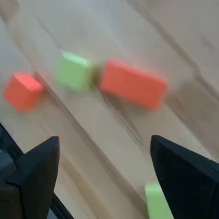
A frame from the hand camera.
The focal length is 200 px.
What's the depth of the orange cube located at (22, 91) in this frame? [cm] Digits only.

21.7

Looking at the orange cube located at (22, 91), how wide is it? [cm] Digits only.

4.3

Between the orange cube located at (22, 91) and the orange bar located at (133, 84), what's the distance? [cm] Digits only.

11.9

